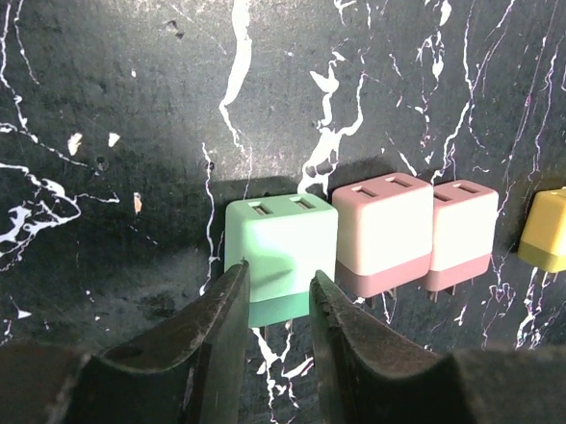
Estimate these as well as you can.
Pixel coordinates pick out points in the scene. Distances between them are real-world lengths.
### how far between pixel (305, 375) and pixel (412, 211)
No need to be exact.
11 centimetres.

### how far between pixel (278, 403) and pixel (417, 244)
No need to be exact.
12 centimetres.

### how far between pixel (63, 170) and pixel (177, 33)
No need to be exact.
6 centimetres.

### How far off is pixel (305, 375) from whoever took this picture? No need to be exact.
22 centimetres.

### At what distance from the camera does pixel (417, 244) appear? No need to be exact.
18 centimetres.

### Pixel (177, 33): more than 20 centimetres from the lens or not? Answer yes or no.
No.

